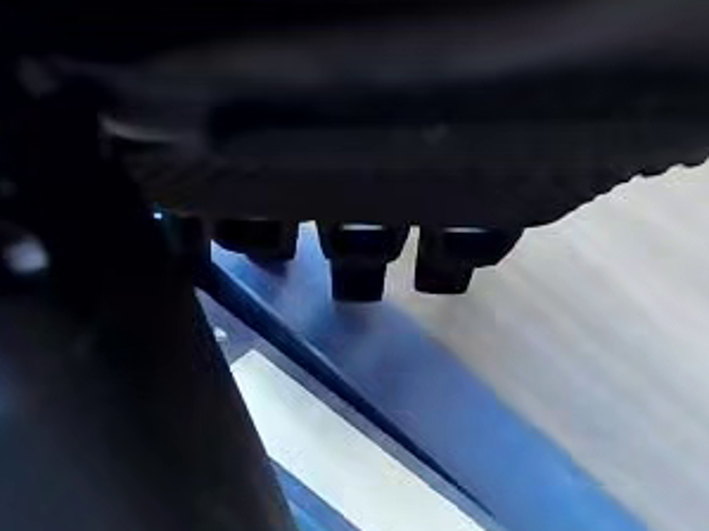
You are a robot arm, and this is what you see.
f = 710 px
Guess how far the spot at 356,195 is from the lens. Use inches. Approx. 3.1in
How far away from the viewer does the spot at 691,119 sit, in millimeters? Approx. 65mm
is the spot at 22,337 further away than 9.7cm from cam No
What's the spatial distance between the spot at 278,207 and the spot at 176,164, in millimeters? Approx. 15mm
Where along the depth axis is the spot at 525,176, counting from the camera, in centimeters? Approx. 7.4cm
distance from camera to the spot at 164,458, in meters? Approx. 0.056m
